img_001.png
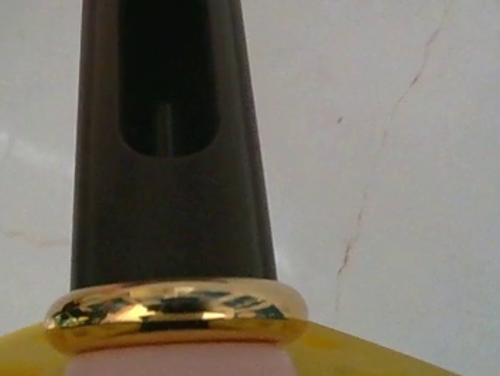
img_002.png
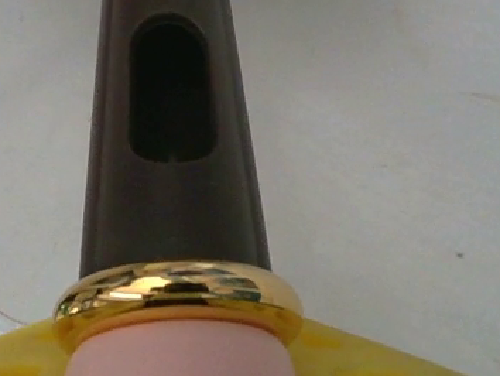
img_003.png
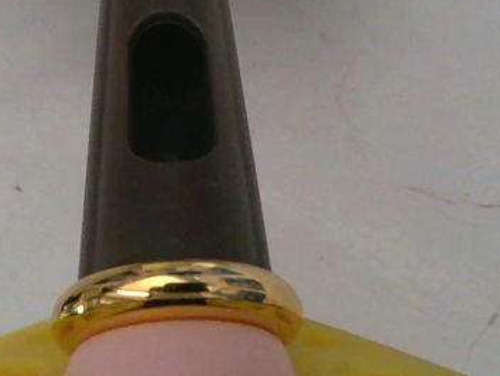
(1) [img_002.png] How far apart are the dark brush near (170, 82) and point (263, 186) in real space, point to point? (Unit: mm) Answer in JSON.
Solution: {"result_mm": 113}
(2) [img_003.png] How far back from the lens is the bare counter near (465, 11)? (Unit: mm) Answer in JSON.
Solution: {"result_mm": 206}
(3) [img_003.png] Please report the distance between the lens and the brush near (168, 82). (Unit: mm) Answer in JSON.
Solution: {"result_mm": 81}
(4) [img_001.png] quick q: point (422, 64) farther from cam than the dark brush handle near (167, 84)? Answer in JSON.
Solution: {"result": true}
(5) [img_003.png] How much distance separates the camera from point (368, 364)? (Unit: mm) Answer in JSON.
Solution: {"result_mm": 77}
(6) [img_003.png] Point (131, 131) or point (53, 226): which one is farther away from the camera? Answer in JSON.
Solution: {"result": "point (53, 226)"}
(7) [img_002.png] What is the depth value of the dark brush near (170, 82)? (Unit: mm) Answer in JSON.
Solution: {"result_mm": 81}
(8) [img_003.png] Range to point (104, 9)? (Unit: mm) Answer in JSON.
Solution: {"result_mm": 88}
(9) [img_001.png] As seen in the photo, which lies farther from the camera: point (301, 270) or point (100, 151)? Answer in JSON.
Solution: {"result": "point (301, 270)"}
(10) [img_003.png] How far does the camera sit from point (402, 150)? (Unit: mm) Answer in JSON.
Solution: {"result_mm": 191}
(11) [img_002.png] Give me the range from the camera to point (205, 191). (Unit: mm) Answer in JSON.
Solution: {"result_mm": 72}
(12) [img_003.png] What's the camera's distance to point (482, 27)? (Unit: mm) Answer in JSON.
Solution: {"result_mm": 204}
